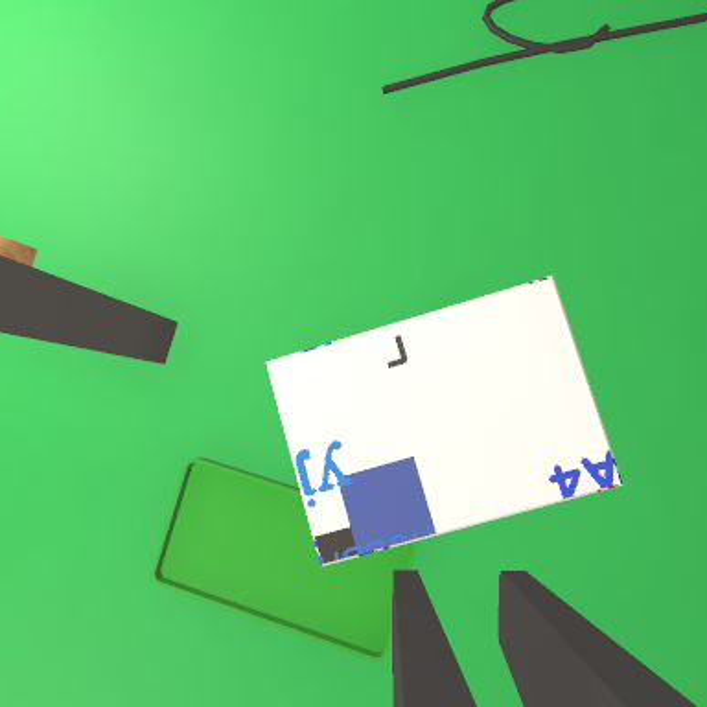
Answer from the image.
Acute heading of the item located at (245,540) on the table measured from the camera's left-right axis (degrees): 16
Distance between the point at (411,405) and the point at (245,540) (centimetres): 20
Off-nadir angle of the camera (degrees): 9
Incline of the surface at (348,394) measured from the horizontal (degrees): 0
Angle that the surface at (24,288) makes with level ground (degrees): 90
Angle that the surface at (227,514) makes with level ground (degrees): 0
